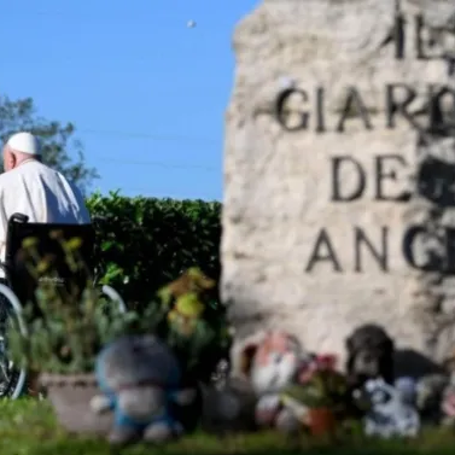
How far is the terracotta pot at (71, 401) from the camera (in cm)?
611.3
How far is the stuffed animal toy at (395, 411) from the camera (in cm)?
602.3
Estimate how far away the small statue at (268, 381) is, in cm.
612.1
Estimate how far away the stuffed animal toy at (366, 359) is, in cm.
618.8
